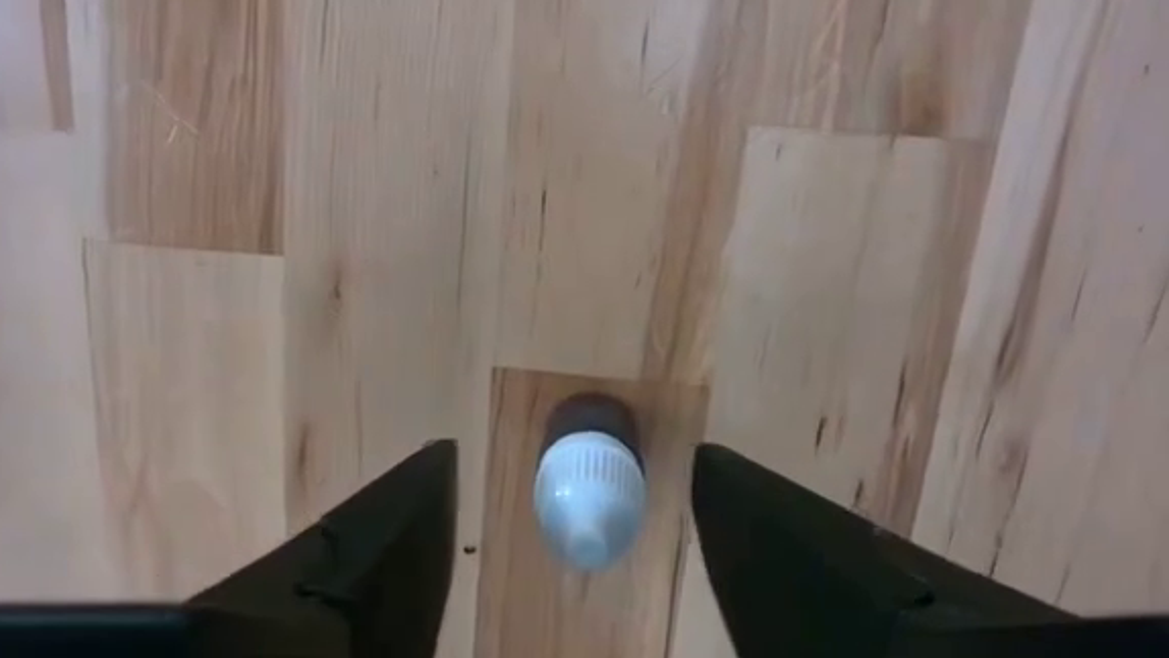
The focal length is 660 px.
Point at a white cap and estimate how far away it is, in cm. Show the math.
Location: (589, 491)
Endpoints: (589, 432), (589, 569)
Span in the image = 569 - 432 = 137 px
Real span ~ 2.2 cm
Depth = focal length * real span / span in the image = 660 * 2.2 / 137 = 10.6 cm
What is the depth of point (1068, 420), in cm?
12.5
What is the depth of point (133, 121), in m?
0.13
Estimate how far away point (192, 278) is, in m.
0.14
